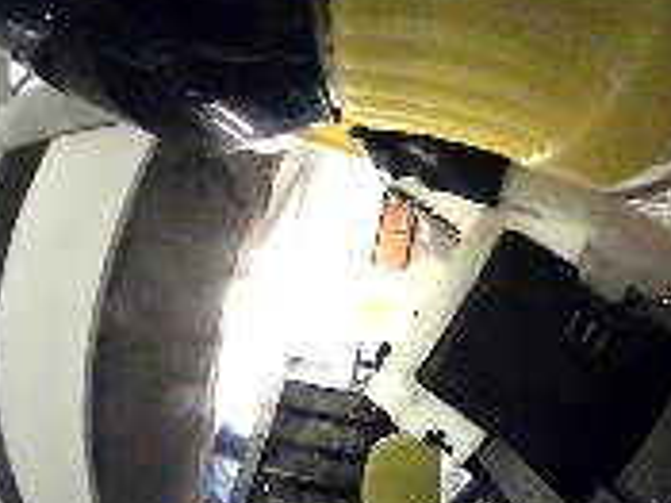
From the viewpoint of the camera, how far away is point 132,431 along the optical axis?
5.457ft

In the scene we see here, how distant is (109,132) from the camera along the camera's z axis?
1.860m

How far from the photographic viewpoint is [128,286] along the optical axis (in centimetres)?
170.4

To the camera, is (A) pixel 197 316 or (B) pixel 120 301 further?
(A) pixel 197 316

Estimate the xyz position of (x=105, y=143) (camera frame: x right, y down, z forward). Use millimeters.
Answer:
(-1711, -879, 1805)

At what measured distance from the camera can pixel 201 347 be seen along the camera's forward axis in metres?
2.507

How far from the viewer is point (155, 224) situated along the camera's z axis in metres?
1.900

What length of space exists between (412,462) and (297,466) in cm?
302.3

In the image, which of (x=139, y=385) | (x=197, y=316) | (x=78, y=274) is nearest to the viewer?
(x=78, y=274)

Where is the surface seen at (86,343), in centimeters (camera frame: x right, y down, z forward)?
(-140.6, 45.0, 125.7)

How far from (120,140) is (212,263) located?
4.292ft

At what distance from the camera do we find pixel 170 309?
211.0 cm

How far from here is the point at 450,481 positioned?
1.283 feet

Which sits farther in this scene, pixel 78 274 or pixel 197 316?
pixel 197 316

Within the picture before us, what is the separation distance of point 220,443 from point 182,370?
1.784 meters

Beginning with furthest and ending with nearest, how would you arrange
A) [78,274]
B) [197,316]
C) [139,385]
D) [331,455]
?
[331,455] → [197,316] → [139,385] → [78,274]

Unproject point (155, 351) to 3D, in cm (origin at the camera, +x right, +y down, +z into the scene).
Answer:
(-141.9, 72.8, 195.7)

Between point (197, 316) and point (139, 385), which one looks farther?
point (197, 316)

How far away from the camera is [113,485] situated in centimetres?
136.2

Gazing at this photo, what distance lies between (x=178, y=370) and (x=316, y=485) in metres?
2.267

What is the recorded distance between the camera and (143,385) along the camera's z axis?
1830 millimetres

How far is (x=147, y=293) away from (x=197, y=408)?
137.7 cm

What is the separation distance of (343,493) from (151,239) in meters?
3.509
